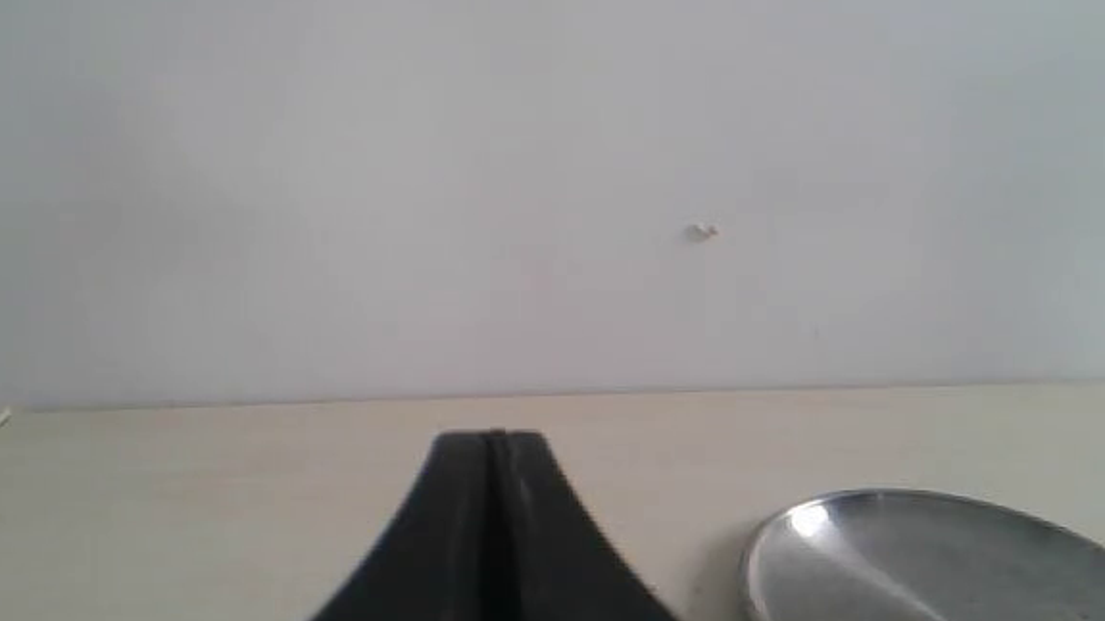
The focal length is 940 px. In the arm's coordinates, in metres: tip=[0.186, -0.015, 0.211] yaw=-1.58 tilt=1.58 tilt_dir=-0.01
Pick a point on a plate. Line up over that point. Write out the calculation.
Plate: at (942, 608)
Where the gripper would land: below the image
Error right in the image ≈ 0.209 m
Error up in the image ≈ 0.271 m
Image right, in the arm's axes = (cos(yaw), sin(yaw)) = (cos(-1.58), sin(-1.58)) = (-0.009, -1.000)
Image up, in the arm's axes = (-sin(yaw), cos(yaw)) = (1.000, -0.009)
Move = error right × image right + error up × image up = 0.209 × (-0.009, -1.000) + 0.271 × (1.000, -0.009) = (0.269, -0.211) m
Goal = tip + move = (0.186, -0.015) + (0.269, -0.211) = (0.455, -0.226) m
Length of the move = √(0.269² + (-0.211)²) = 0.342 m
Already lined up (within 0.02 m)? 0.342 ≥ 0.02, so no
